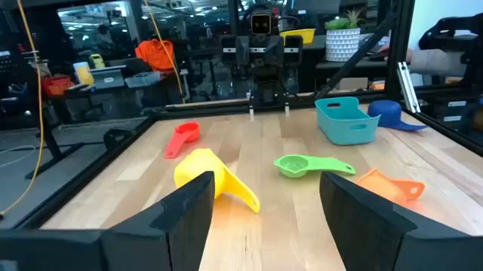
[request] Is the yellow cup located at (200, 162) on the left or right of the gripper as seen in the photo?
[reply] Left
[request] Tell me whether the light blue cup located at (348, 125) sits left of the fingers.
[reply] Nope
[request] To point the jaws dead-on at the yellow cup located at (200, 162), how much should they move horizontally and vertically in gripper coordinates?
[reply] Left by 73 mm, down by 96 mm
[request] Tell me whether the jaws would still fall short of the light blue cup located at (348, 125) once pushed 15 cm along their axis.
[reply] Yep
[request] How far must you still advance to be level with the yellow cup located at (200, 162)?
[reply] Approx. 220 mm
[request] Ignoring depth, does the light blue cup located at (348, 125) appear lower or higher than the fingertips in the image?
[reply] Higher
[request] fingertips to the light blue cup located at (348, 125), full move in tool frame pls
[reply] Right by 196 mm, down by 85 mm, forward by 366 mm
